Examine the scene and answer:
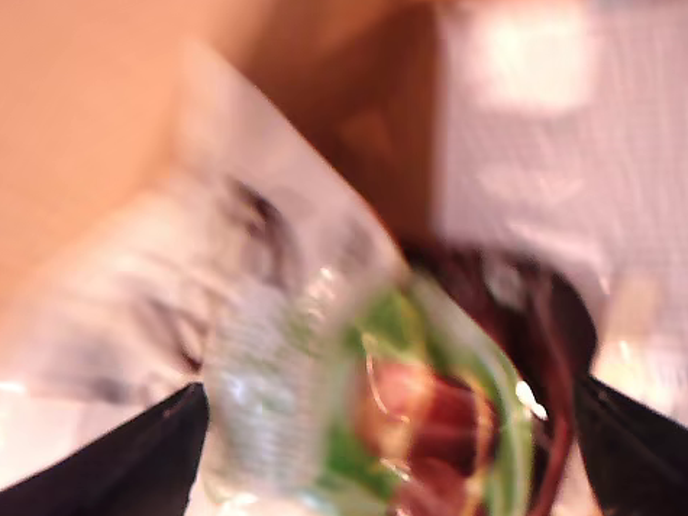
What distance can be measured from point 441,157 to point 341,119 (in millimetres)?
28

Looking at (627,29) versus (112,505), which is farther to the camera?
(627,29)

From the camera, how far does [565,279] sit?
13.7 cm

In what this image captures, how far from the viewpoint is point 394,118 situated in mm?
156

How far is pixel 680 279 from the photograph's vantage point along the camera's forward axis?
0.128 meters

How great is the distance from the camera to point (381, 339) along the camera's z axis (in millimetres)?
122

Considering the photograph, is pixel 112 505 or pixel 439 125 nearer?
pixel 112 505

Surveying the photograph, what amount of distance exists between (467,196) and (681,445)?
0.228ft

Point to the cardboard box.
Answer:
[36, 118]

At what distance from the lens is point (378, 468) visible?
0.399 ft

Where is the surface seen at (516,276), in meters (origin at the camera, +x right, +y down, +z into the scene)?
(0.037, 0.004, 0.138)

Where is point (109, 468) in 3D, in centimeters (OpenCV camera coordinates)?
(-3.4, 3.1, 9.7)

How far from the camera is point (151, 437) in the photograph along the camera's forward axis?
10.8cm

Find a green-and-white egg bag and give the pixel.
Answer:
(399, 435)

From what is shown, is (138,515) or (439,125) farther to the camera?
(439,125)

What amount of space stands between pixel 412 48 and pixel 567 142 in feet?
0.141

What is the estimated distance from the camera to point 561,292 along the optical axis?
0.136 metres

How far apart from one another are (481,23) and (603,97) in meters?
0.032

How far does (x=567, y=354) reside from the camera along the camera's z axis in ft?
0.436
